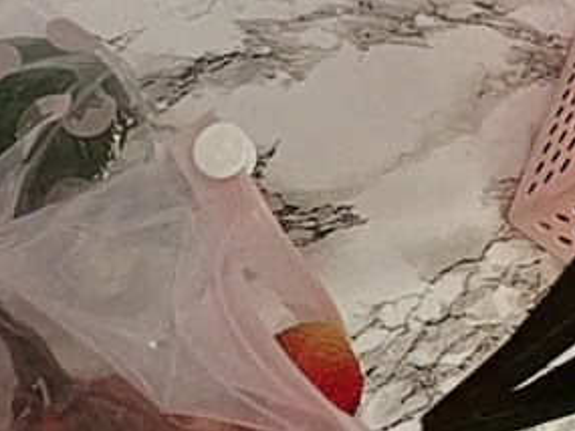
What's the z-distance of the point at (303, 172) from the camera?
=> 33.7 cm
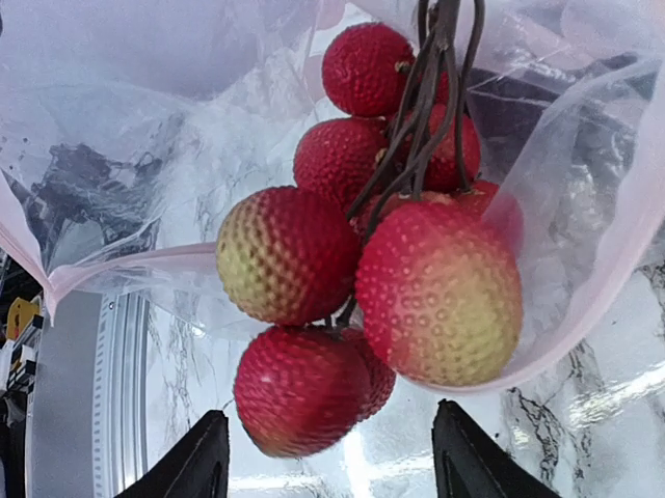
What's the z-distance of the point at (282, 408) from the camera?
=> 7.9 cm
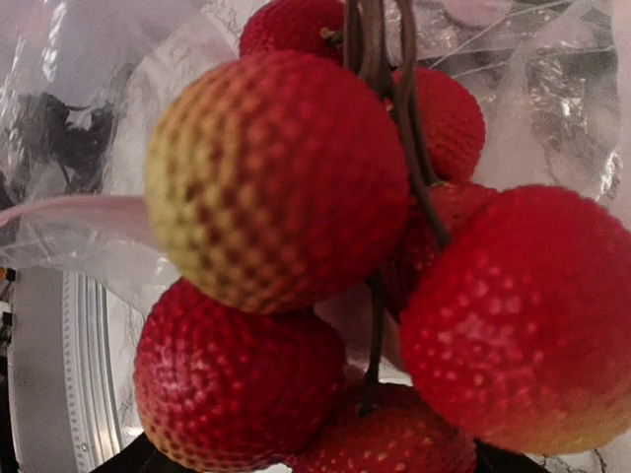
What's the z-distance of the point at (255, 323) from the camera?
=> 5.1 cm
